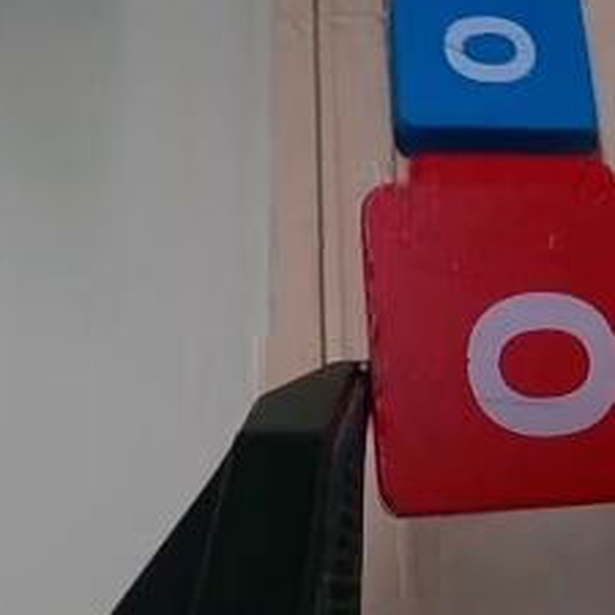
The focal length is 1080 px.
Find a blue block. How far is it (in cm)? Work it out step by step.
Location: (490, 66)
Endpoints: (392, 63), (588, 60)
Span in the image = √((588 − 392)² + (63 − 60)²) = 196 px
True span ≈ 3.1 cm
Distance from the camera = focal length × true span / span in the image = 1080 × 3.1 / 196 = 17.1 cm
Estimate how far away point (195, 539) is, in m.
0.072
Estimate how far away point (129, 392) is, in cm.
15.5
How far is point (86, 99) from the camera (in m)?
0.175
